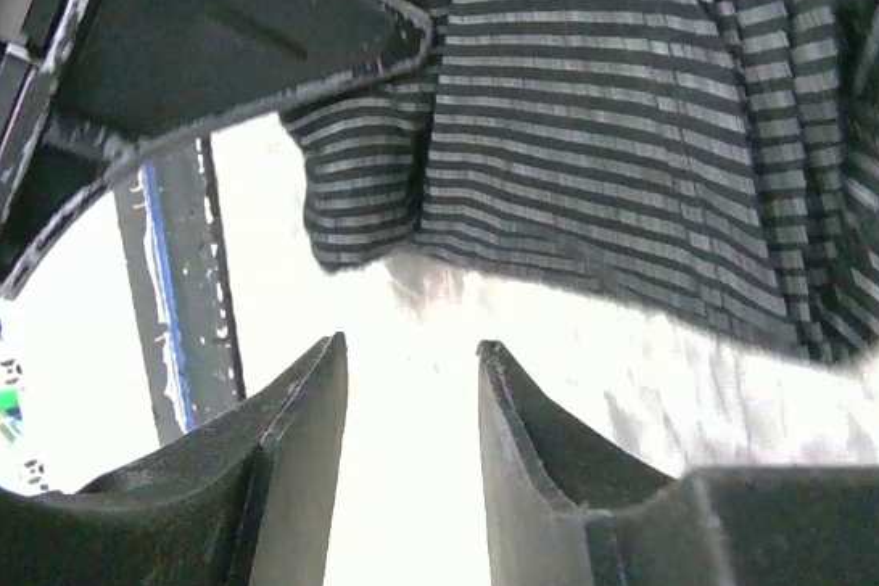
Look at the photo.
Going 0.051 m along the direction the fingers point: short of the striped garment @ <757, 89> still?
No.

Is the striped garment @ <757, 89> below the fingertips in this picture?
No.

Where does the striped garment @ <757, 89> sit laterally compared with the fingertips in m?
Right by 0.06 m.

